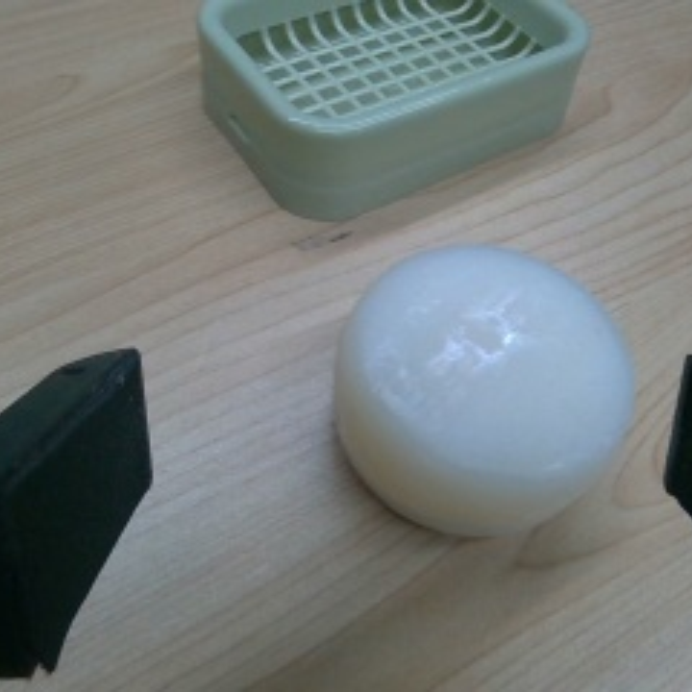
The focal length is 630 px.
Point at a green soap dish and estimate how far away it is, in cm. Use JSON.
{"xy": [379, 122], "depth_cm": 18.2}
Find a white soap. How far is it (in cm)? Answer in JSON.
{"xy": [482, 379], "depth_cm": 13.0}
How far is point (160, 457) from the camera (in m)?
0.154
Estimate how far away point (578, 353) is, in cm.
13.4
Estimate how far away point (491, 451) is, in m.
0.124
